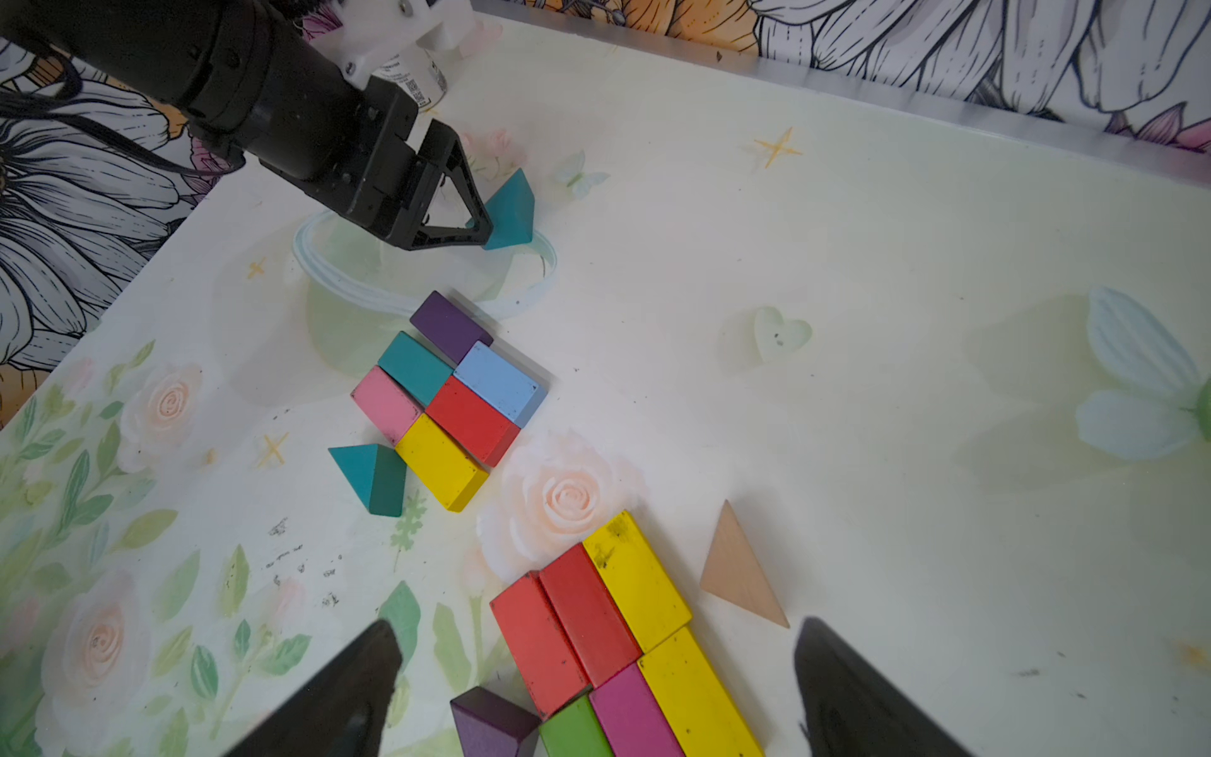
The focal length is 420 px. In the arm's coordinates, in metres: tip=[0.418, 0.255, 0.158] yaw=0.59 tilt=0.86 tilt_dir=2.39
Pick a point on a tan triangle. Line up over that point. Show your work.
Tan triangle: at (736, 578)
Spot straight below the gripper: (663, 601)
Error right in the image: about 0.035 m
Error up in the image: about 0.011 m
Image right, in the arm's axes = (cos(yaw), sin(yaw)) = (cos(0.59), sin(0.59)) = (0.831, 0.556)
Image up, in the arm's axes = (-sin(yaw), cos(yaw)) = (-0.556, 0.831)
Move = error right * image right + error up * image up = 0.035 * (0.831, 0.556) + 0.011 * (-0.556, 0.831) = (0.023, 0.029) m
Target = tip + move = (0.418, 0.255) + (0.023, 0.029) = (0.441, 0.284) m
Length of the move = sqrt(0.023^2 + 0.029^2) = 0.037 m
Lined up to begin with (within 0.02 m)? 0.037 >= 0.02, so no
